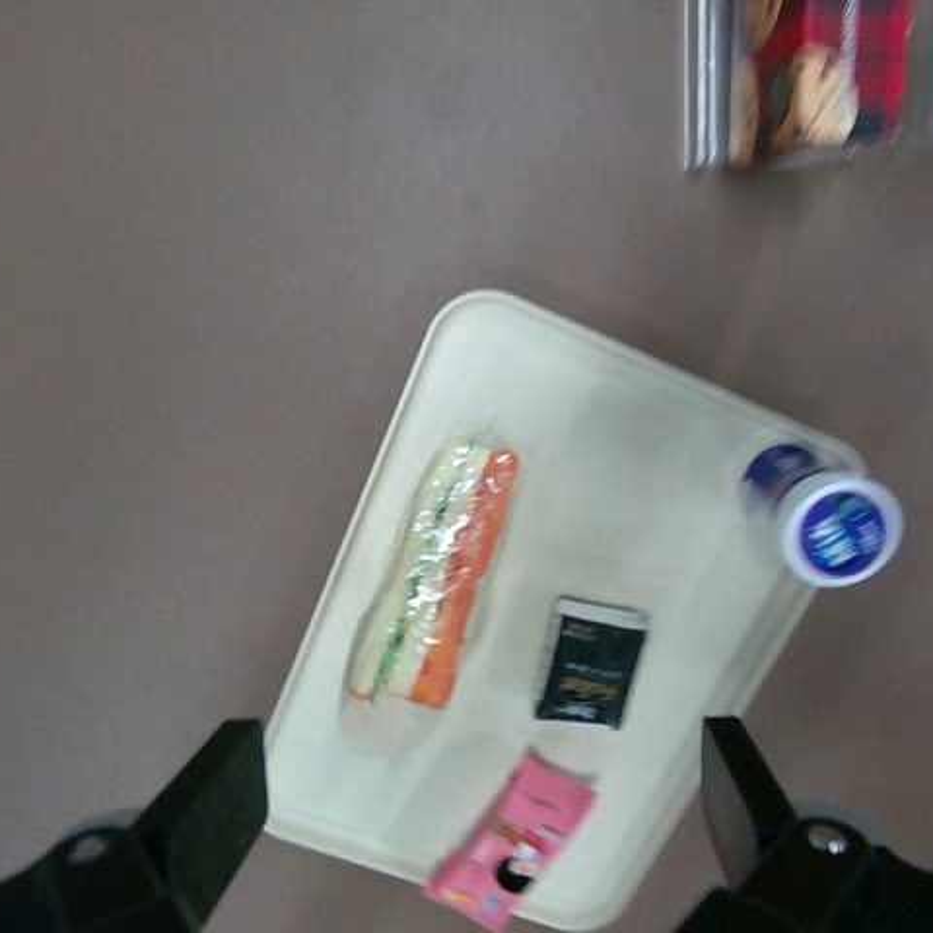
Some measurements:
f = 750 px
(1) Q: lateral offset of the tray at pixel (x=589, y=438) from the end effector's fingertips. Give it in centimetres. Use signs: + is right.
Solution: 3.8
(2) sideways move needed to align with the sandwich at pixel (x=436, y=572)? Give it in centimetres. Use signs: + is right.
Solution: -4.2
(3) How far does the hand have to reach forward to get level with the tray at pixel (x=589, y=438)? Give it in centimetres.
Solution: 27.4
(4) depth of the sandwich at pixel (x=436, y=572)
Give it in centimetres.
Solution: 37.3
